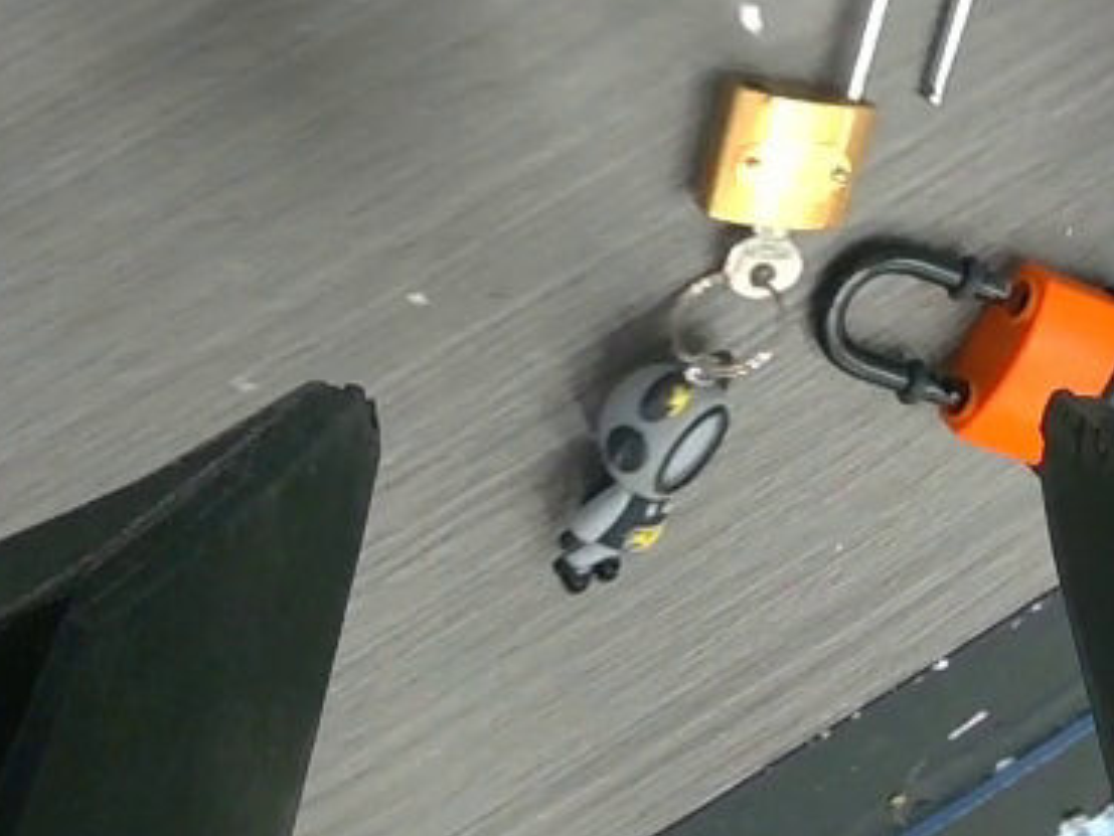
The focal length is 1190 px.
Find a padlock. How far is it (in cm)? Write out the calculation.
Pixel: (1049, 336)
Opposite edges: (999, 454), (1058, 273)
Span in the image = √((1058 - 999)² + (454 - 273)²) = 190 px
True span ≈ 4.3 cm
Distance = focal length × true span / span in the image = 1190 × 4.3 / 190 = 26.9 cm
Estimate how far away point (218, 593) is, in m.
0.102
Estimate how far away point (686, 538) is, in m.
0.271
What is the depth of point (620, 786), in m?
0.299
